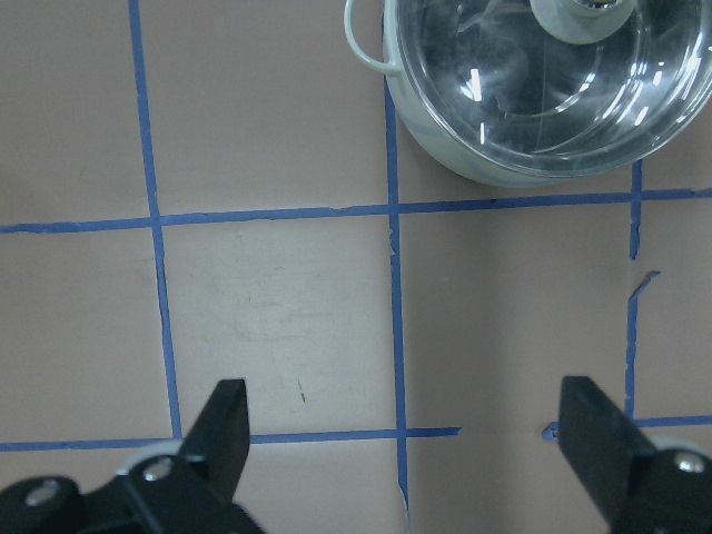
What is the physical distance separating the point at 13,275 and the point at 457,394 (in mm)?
476

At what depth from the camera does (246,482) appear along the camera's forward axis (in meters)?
0.565

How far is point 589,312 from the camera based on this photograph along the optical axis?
1.740ft

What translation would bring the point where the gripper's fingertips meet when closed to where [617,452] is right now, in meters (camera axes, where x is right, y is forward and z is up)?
(0.042, -0.049, -0.001)

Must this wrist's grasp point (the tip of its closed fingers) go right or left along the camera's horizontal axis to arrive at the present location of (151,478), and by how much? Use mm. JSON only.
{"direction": "left", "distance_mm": 50}

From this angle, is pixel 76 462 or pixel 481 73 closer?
pixel 481 73

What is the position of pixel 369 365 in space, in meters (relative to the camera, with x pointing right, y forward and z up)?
(0.005, 0.543, -0.105)

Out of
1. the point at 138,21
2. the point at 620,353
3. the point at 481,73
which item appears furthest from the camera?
the point at 620,353

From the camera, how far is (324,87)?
50.3 cm

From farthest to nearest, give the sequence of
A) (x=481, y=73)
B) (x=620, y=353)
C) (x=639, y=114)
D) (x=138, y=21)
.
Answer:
1. (x=620, y=353)
2. (x=138, y=21)
3. (x=481, y=73)
4. (x=639, y=114)

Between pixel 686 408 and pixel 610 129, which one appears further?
pixel 686 408

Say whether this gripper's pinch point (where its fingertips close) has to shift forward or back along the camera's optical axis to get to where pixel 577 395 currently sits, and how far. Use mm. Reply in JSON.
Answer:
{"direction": "back", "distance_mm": 27}

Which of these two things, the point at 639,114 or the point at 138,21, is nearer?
the point at 639,114

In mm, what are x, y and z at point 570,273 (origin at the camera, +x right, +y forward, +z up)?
(207, 525, -8)

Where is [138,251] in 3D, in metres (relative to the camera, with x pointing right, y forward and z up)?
(-0.231, 0.529, 0.013)

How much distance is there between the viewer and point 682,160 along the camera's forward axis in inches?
19.95

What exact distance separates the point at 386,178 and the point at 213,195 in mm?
174

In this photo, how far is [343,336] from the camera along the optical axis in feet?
1.769

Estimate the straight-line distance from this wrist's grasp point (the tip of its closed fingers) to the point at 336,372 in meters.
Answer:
0.395

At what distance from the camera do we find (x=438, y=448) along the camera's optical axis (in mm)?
555

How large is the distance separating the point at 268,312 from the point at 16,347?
0.271m

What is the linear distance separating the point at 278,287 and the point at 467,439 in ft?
0.843

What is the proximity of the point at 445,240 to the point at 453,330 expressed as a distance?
9.4 centimetres

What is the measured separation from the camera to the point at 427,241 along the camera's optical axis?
52.4cm

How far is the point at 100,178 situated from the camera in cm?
51.8

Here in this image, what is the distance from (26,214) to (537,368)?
0.546 meters

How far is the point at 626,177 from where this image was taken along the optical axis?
0.510m
